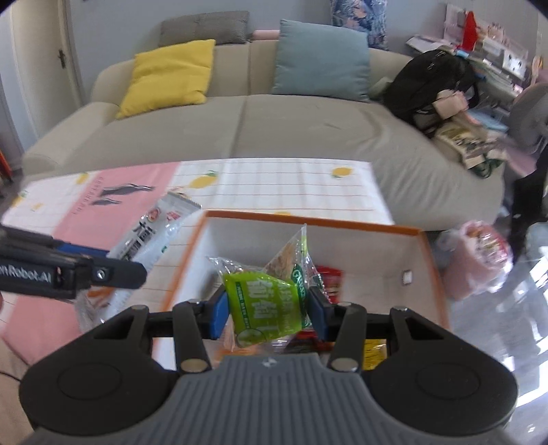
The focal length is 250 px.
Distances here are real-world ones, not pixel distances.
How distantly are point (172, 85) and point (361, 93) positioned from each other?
83.6cm

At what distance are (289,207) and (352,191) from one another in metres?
0.158

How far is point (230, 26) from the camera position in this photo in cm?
99.7

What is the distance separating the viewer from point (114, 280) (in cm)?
11.4

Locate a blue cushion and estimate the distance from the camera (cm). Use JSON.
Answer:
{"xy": [322, 58], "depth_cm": 94.4}

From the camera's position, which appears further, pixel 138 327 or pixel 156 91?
pixel 156 91

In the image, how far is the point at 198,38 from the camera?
3.294 feet

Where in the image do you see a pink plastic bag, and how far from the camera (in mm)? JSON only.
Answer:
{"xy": [479, 260], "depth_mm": 597}

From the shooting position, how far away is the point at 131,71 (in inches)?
41.52

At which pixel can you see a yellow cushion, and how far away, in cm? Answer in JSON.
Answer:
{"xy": [171, 75], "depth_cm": 94.3}

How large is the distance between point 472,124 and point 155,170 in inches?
43.00

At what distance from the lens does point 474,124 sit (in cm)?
66.3

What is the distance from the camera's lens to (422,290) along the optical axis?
0.280 m

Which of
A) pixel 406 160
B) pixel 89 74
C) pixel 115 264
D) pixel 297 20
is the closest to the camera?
pixel 115 264

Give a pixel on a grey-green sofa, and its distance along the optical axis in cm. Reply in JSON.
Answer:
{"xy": [274, 126], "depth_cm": 78.5}

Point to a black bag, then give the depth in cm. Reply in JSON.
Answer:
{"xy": [431, 82], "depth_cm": 72.8}

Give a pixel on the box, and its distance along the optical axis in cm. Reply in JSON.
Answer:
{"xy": [424, 253], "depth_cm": 28.5}

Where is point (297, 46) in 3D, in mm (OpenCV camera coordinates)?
(121, -836, 940)

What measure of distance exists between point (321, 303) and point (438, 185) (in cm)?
81.5

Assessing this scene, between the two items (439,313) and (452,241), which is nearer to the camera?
(439,313)

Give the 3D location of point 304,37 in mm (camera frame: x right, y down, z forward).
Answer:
(155, -886, 925)

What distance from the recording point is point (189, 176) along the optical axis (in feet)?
1.986

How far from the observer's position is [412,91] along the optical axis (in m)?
0.804
